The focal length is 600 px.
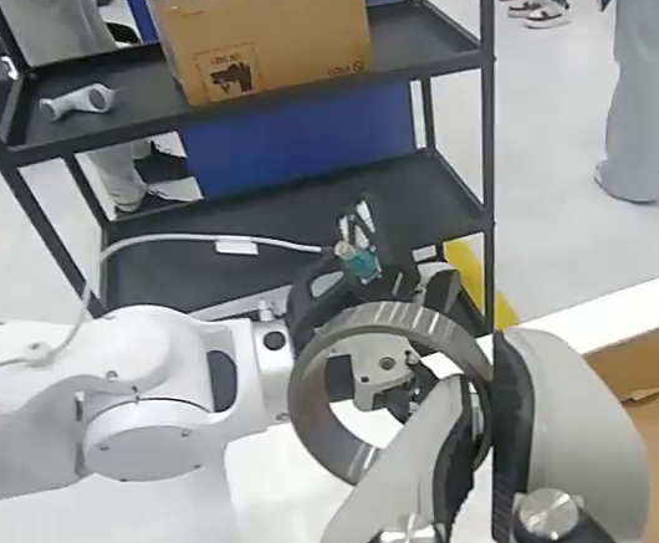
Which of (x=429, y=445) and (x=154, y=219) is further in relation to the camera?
(x=154, y=219)

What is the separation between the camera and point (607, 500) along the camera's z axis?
0.282 feet

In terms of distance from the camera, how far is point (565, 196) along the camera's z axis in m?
2.080

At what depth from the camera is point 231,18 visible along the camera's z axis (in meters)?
1.042

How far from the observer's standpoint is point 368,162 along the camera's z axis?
1.711 metres

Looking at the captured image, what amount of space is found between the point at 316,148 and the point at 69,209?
133.4cm

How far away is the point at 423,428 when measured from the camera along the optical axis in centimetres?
10.7

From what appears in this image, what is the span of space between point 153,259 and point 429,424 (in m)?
1.381

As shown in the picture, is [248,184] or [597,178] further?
[597,178]

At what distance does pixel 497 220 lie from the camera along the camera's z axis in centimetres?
203.0

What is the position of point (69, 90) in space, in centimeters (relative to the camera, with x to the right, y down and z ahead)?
(-45.6, -32.6, 125.0)

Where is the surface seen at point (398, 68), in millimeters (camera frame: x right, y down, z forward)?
(136, -358, 1114)

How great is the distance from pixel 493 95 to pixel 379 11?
399mm

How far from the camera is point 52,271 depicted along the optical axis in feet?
7.721

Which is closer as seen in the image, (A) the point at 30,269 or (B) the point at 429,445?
(B) the point at 429,445

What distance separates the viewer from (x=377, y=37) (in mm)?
1252

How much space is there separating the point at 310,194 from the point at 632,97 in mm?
1069

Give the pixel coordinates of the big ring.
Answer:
(381, 392)
